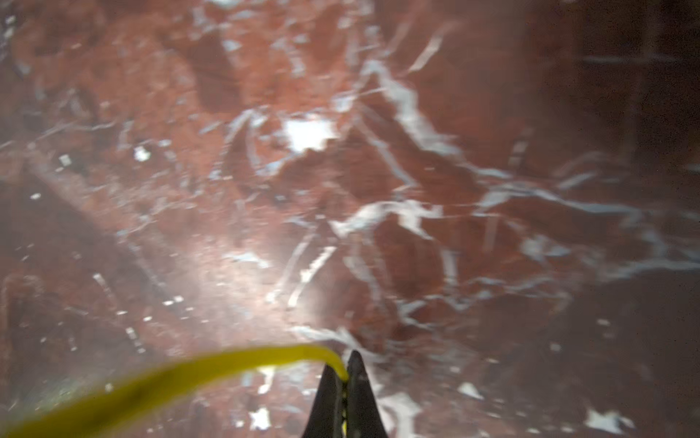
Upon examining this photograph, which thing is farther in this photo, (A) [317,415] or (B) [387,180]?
(B) [387,180]

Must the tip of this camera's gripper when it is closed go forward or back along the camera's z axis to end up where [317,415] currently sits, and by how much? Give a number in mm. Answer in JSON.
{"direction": "back", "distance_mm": 30}

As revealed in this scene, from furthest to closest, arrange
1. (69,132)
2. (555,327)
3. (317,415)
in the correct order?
(69,132) → (555,327) → (317,415)

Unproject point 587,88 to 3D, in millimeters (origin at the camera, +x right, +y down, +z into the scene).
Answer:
(86, -43, 86)

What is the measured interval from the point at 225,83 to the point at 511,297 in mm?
142

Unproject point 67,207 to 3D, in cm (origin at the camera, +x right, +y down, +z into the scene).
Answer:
(-13.4, -0.6, 12.1)

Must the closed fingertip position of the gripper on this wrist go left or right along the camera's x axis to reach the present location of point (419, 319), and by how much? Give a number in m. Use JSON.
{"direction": "right", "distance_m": 0.033}

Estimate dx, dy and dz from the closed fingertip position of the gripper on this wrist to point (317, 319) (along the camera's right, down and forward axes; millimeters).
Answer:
(-9, -10, 14)

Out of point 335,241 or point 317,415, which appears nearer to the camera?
point 317,415

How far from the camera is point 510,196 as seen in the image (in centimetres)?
9.2

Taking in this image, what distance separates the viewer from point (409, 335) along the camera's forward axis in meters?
0.103

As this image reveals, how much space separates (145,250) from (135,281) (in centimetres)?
1.6

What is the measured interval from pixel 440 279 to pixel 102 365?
173 millimetres

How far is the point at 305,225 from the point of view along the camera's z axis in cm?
10.5

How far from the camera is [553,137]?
0.290 ft

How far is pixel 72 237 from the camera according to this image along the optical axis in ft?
0.402

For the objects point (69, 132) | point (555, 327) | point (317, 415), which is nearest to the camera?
point (317, 415)

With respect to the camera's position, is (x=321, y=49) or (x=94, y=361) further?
(x=94, y=361)

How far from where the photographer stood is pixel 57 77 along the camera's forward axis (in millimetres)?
115

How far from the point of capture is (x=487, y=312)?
97mm

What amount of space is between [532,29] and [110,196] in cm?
18.7

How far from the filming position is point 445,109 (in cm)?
9.3

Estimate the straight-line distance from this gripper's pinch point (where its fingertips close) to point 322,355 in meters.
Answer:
0.014

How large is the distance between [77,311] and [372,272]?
152 mm

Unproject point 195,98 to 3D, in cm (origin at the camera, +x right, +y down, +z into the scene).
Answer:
(-6.3, -4.9, 10.6)

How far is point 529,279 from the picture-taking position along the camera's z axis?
94mm

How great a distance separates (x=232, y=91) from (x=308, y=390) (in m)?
0.127
